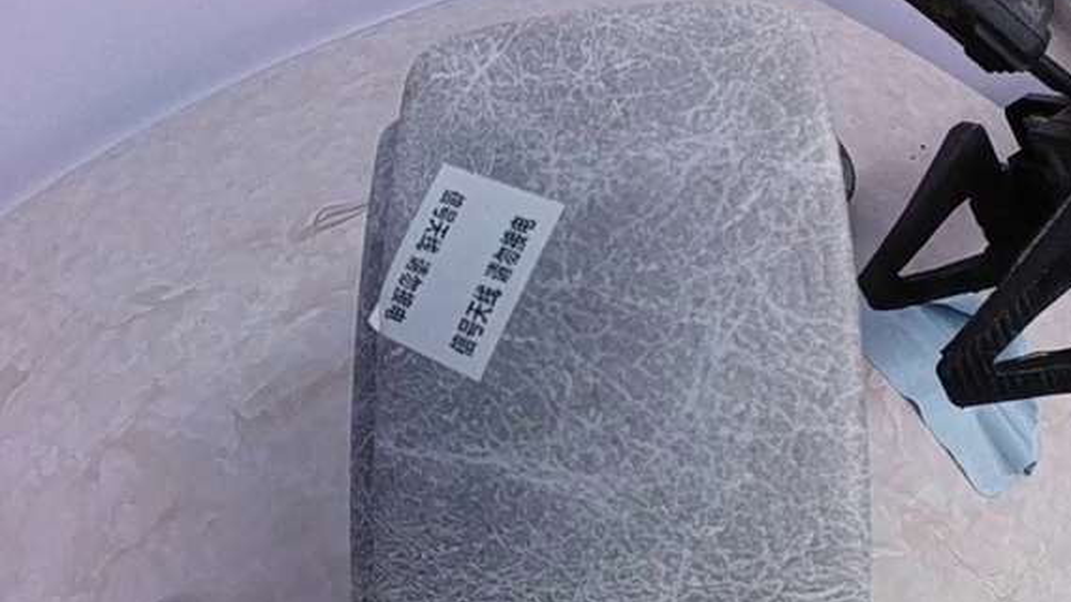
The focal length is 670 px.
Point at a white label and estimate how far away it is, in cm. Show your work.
Location: (462, 271)
Opposite edges: (419, 354), (503, 184)
Apparent size = √((503 − 419)² + (354 − 184)²) = 190 px
Physical size ≈ 2.6 cm
Depth = focal length × physical size ÷ apparent size = 670 × 2.6 ÷ 190 = 9.2 cm
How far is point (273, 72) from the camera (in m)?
0.461
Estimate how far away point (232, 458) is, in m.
0.271
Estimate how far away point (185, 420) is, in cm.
28.0
